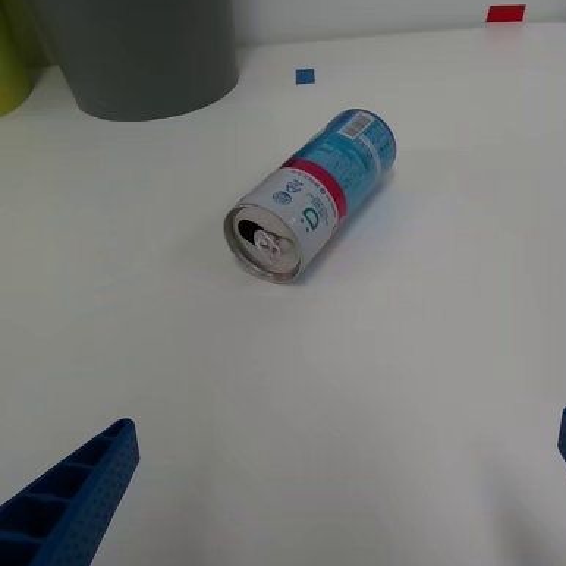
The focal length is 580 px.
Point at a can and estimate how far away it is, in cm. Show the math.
Pixel: (289, 219)
Opposite edges: (284, 163), (342, 221)
Apparent size = sqrt((342 - 284)^2 + (221 - 163)^2) = 82 px
Actual size ≈ 4.8 cm
Depth = focal length * actual size / apparent size = 580 * 4.8 / 82 = 34.0 cm
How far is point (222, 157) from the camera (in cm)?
45.6
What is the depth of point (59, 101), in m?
0.56
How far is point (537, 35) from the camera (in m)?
0.64
